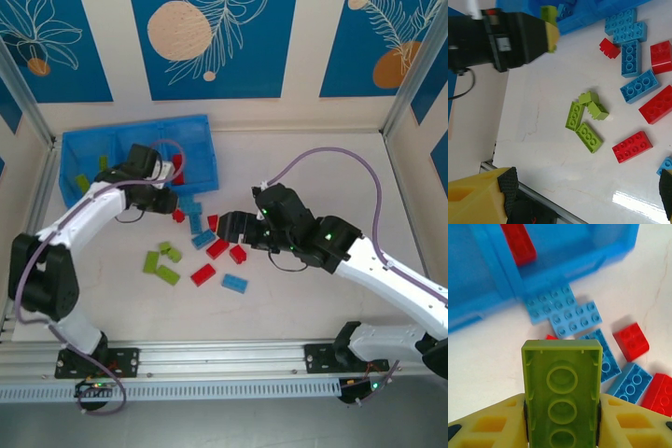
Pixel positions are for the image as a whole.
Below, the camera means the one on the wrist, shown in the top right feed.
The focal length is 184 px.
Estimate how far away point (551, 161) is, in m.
0.46
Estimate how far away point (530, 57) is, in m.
0.23
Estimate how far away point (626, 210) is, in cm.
32.7
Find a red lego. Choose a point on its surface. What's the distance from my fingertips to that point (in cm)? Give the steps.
Where the fingertips would meet: pixel (588, 177), depth ≈ 9.4 cm
Red lego: pixel (632, 146), depth ≈ 31.7 cm
Ahead = object depth - fingertip depth = 31.7 - 9.4 = 22.3 cm
Right of the fingertips ≈ 7.8 cm
Down from the fingertips ≈ 2.6 cm
Total distance = √(ahead² + right² + down²) = √(22.3² + 7.8² + 2.6²) = 23.8 cm
